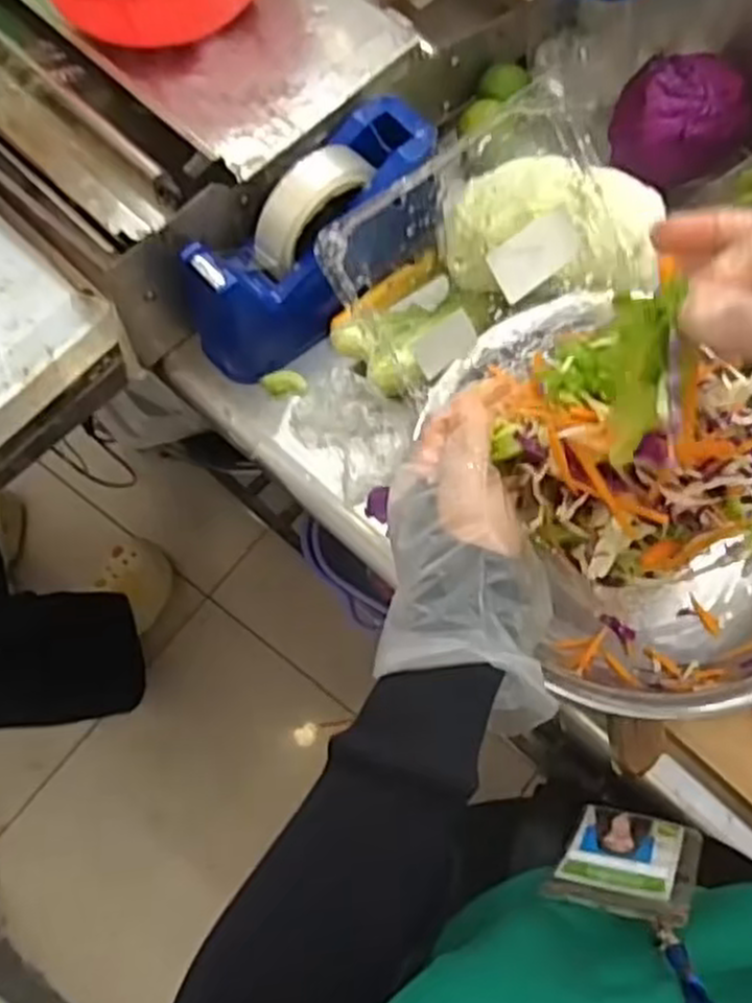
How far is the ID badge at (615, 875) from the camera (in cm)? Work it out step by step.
Opposite edges: (566, 845), (695, 886)
Physical size ~ 6.8 cm
Size in the image = sqrt((695 - 566)**2 + (886 - 845)**2) = 135 px
Focal length ~ 840 px
Distance = focal length * physical size / size in the image = 840 * 6.8 / 135 = 42.3 cm
